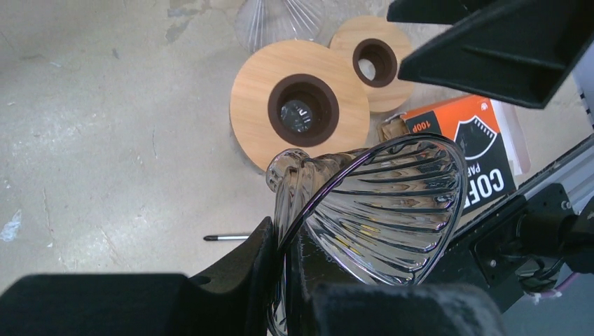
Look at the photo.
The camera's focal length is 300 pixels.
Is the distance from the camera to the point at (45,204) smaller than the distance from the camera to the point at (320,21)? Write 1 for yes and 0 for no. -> 1
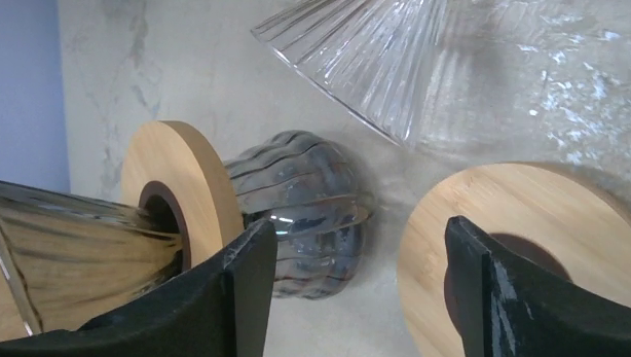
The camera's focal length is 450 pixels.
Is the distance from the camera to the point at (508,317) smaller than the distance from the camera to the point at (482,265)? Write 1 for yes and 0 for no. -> 1
